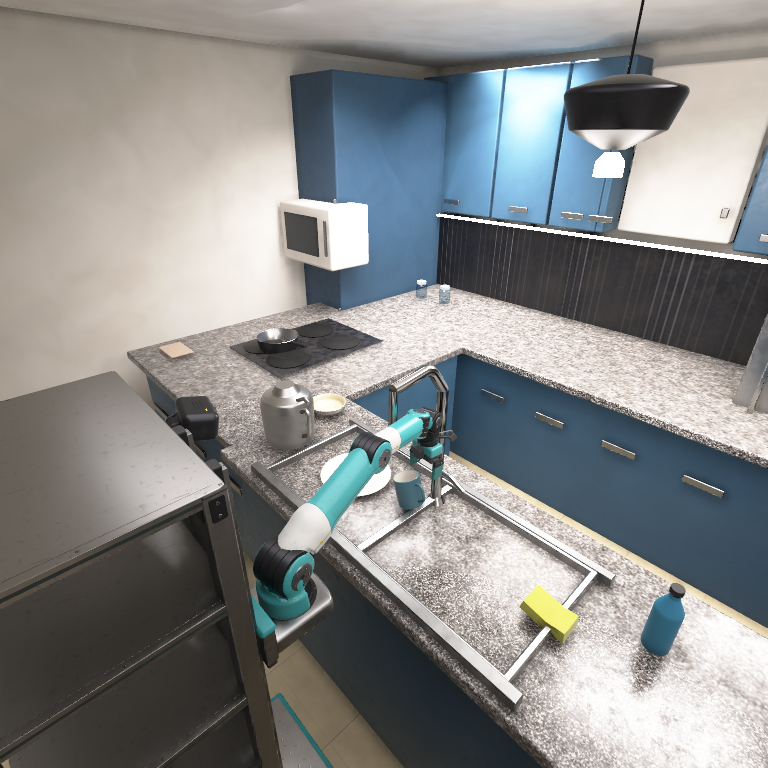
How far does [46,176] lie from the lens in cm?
256.2

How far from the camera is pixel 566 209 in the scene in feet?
10.792

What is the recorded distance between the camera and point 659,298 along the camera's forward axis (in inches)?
119.03

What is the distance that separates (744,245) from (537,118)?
5.079 feet

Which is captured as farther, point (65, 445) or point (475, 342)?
point (475, 342)

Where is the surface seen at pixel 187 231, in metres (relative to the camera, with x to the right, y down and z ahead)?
(-1.320, -1.024, 3.162)

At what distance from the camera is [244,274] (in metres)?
3.550

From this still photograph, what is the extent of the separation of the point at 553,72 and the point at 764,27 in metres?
1.100

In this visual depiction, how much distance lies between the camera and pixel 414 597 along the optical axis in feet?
4.450

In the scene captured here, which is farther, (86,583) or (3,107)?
(3,107)

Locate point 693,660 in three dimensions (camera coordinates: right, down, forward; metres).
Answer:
(0.805, 0.719, 1.225)

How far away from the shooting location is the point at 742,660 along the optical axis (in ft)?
4.022

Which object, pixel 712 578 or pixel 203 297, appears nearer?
pixel 712 578

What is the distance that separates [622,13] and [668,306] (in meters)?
1.625

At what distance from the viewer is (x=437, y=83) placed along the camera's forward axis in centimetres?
358.0

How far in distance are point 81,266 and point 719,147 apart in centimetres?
380.3

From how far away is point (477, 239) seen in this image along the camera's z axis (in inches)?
153.18

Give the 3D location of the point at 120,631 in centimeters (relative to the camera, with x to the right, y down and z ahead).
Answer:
(-40.8, 38.3, 72.9)

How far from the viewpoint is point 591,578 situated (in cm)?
141.7

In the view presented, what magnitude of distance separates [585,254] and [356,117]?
1.834 m

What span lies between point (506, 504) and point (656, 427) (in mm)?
1140

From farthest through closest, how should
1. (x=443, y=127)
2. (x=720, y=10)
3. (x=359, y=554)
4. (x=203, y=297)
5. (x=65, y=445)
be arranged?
(x=443, y=127), (x=203, y=297), (x=720, y=10), (x=359, y=554), (x=65, y=445)

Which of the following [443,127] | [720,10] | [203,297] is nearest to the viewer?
[720,10]
